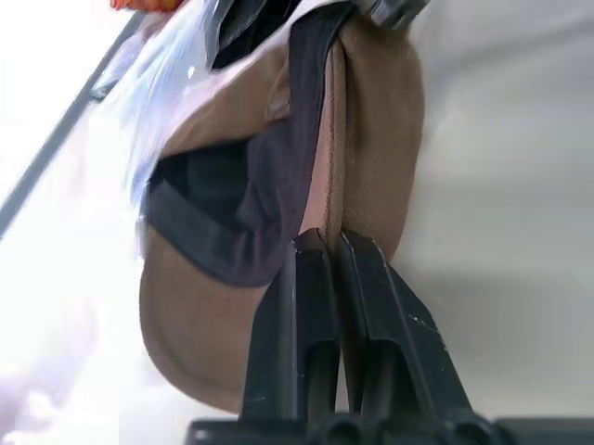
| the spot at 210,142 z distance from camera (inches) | 9 |
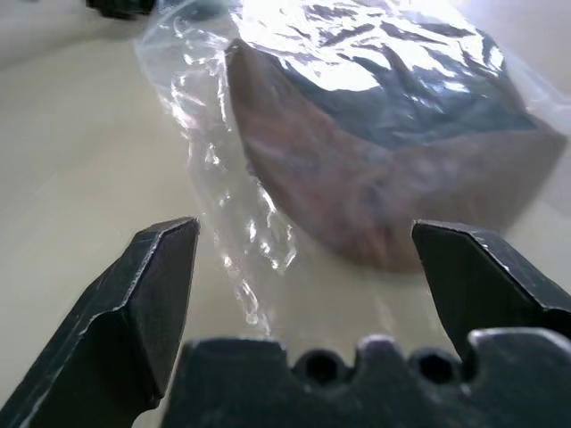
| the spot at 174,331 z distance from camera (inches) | 3 |
